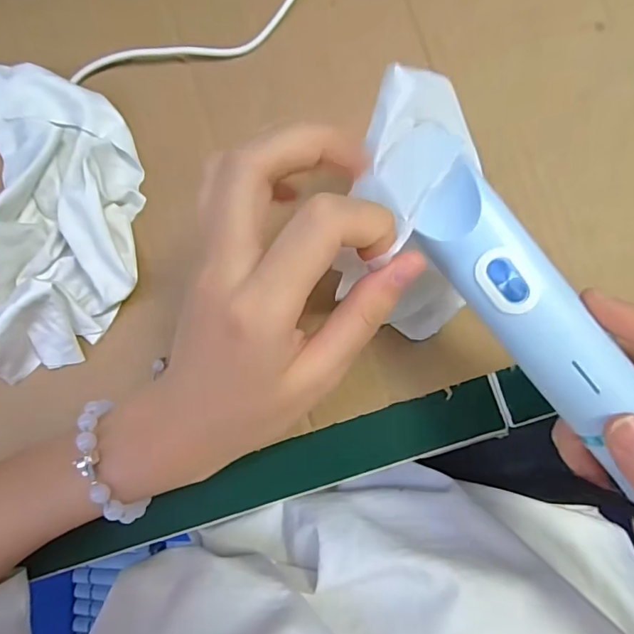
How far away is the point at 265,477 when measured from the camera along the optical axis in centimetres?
26.4

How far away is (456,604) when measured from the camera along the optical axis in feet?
0.92

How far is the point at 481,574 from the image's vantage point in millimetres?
289

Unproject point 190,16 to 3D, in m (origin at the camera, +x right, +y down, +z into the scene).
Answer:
(-0.071, -0.163, 0.279)

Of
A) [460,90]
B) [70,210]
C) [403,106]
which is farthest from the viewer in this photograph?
[460,90]

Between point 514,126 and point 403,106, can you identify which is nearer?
point 403,106

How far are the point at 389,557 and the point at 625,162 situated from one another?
0.820ft

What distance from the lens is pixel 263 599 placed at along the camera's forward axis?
263mm

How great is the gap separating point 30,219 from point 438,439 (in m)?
0.25

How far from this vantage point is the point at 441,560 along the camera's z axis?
0.29 metres

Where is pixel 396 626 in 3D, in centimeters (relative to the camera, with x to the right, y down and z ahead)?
(4.6, 18.1, 28.2)

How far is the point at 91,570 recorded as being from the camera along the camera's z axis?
11.25 inches

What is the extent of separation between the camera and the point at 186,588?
25.7 centimetres

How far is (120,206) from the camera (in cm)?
26.4

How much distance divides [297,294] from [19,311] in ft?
0.54

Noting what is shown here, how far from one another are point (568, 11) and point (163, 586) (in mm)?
366

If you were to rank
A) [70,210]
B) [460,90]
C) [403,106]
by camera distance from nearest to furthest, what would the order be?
[403,106] < [70,210] < [460,90]

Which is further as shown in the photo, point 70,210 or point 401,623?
point 401,623

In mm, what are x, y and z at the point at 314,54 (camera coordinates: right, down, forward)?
(-3, -138, 273)

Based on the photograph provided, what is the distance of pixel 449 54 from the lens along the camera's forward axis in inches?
10.74

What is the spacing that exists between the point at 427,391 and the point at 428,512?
0.321 ft

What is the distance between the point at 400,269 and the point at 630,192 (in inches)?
6.66
